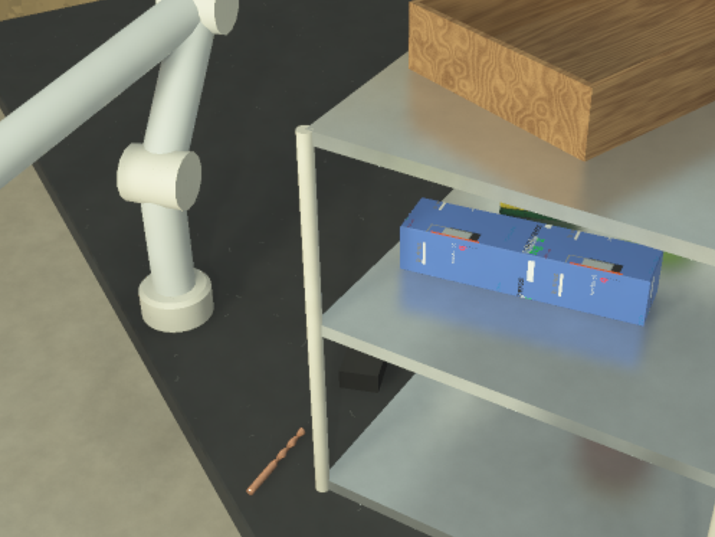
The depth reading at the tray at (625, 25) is 87.5 cm.
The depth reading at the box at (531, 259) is 85.3 cm.
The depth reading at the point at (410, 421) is 99.9 cm.
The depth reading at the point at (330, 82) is 153.3 cm.
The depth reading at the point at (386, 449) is 97.2 cm.
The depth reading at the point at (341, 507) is 93.5 cm.
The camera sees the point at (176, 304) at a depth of 109.9 cm.
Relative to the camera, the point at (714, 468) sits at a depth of 73.1 cm.
